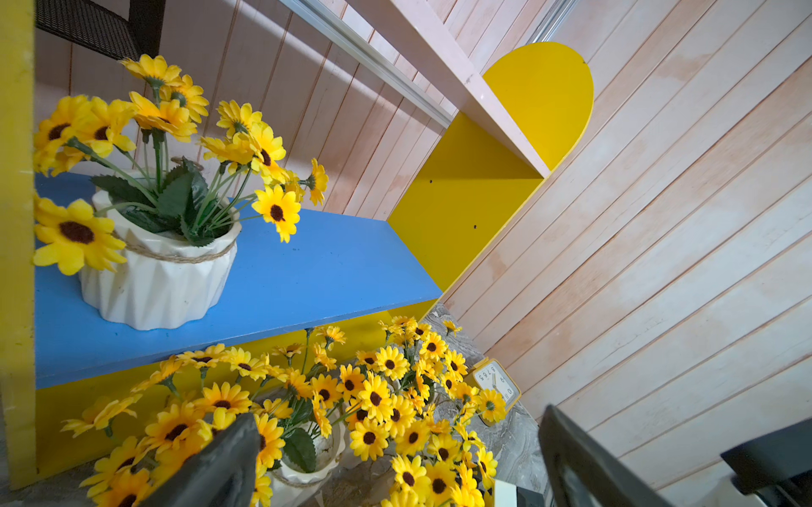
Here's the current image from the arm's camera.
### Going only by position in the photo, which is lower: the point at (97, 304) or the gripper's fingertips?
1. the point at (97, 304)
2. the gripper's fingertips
2

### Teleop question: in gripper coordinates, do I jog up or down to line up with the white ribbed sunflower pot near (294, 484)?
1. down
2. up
1

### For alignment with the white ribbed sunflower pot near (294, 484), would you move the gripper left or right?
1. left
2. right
1

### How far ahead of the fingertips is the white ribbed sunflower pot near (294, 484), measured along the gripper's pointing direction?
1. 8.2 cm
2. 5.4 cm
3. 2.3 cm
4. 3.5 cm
1

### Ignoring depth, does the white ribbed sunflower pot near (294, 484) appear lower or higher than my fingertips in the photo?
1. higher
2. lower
2

